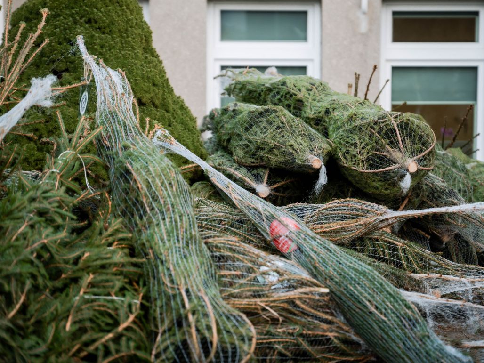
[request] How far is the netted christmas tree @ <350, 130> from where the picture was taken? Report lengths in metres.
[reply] 3.75 m
